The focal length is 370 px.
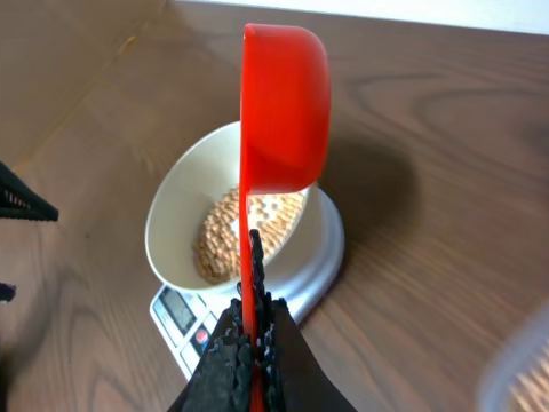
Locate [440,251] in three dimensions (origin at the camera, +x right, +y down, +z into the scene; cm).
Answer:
(13.4, 3.6, 31.1)

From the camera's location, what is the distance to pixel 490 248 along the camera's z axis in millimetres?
294

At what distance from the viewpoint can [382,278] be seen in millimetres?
321

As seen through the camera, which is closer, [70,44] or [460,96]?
[460,96]

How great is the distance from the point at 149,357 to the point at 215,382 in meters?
0.382

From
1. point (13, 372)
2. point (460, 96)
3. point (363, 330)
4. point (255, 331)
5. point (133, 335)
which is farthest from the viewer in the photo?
point (13, 372)

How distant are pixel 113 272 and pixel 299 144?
1.505ft

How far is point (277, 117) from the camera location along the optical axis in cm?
11.2

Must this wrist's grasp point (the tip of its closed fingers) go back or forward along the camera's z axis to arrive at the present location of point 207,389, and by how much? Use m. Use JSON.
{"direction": "back", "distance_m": 0.033}

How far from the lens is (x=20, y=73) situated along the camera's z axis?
0.796 m

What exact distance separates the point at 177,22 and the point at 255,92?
841mm

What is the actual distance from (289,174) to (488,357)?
0.230 meters

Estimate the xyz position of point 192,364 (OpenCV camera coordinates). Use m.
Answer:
(-0.079, 0.153, 0.352)

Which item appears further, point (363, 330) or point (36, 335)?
point (36, 335)

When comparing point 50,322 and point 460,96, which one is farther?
point 50,322

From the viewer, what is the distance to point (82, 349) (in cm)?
45.4

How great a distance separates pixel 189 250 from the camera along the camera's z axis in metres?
0.366

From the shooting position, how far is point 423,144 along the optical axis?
1.200 feet

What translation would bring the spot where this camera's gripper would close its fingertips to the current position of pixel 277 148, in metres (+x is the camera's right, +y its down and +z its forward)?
(0.009, -0.052, 0.020)

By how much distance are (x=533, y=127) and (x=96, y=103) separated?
82.5 cm

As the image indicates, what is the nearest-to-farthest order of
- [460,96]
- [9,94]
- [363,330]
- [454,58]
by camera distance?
[363,330]
[460,96]
[454,58]
[9,94]

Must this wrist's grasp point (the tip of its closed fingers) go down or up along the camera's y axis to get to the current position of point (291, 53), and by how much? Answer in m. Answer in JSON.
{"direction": "up", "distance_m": 0.082}

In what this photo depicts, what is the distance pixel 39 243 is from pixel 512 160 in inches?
28.15

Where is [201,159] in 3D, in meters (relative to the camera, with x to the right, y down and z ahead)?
(-0.074, -0.047, 0.374)

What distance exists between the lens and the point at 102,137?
0.725 meters

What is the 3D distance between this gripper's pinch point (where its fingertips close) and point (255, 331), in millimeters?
14

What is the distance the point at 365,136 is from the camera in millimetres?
404
